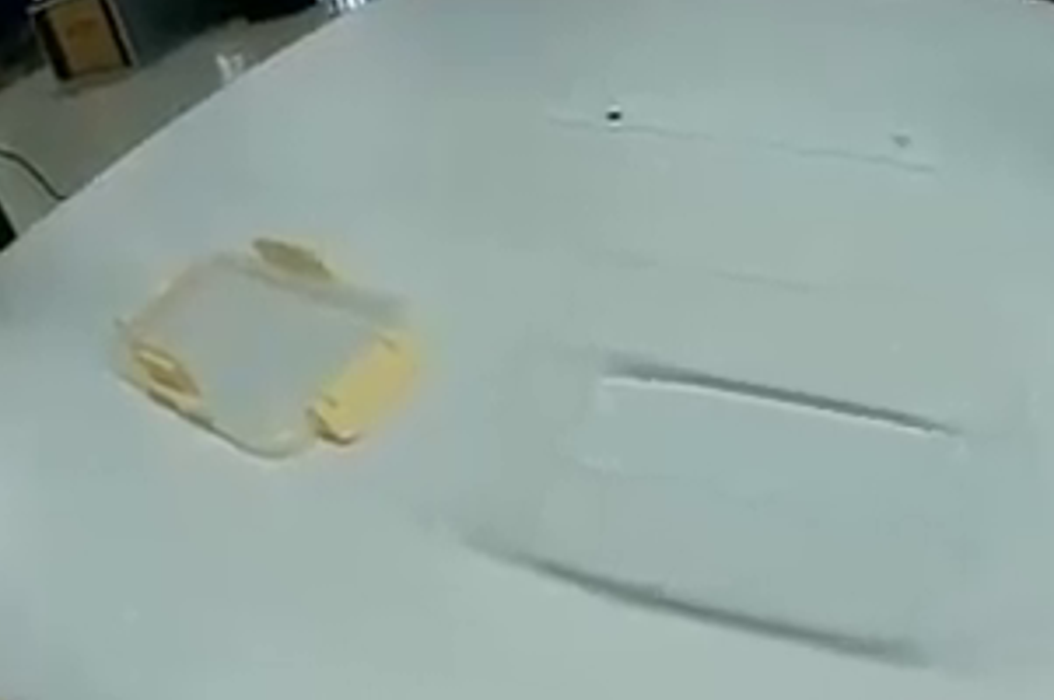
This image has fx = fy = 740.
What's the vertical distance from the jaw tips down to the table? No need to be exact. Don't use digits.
Ninety-eight millimetres
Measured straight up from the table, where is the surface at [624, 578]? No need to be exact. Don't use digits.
Zero millimetres
